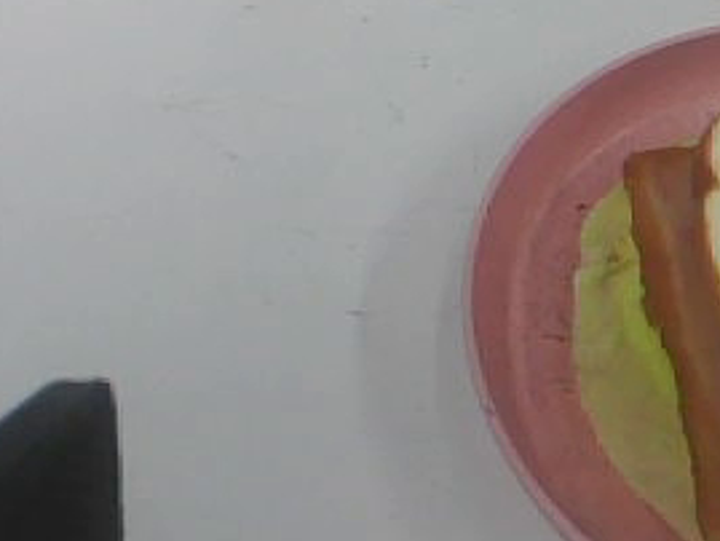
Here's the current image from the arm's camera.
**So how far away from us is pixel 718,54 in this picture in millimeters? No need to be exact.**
436 mm or so.

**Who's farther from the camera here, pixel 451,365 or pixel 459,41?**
It's pixel 459,41.

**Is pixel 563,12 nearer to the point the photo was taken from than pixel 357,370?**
no

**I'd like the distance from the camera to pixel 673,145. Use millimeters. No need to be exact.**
Around 397 mm.

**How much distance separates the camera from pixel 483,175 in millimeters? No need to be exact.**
453 mm from the camera.

